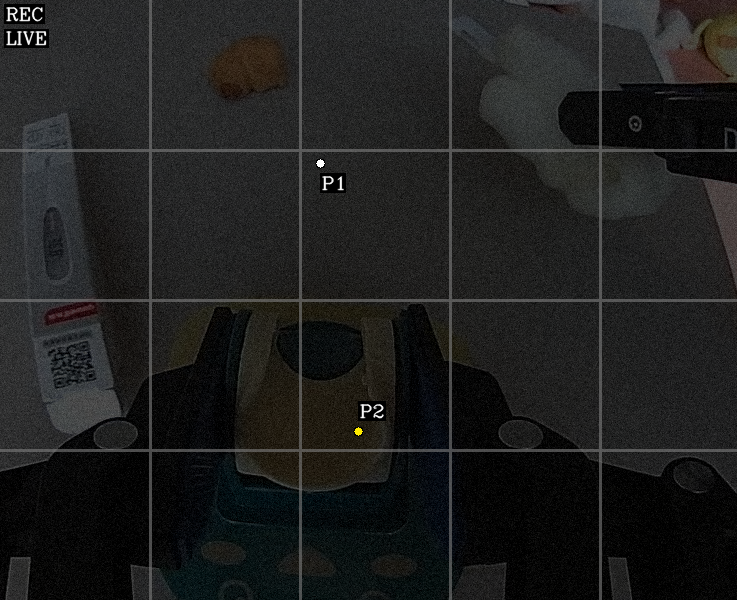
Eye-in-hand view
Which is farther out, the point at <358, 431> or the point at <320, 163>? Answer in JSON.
{"estimate": "point at <320, 163>"}

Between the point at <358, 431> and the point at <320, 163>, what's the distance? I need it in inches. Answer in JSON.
{"estimate_in": 8.1}

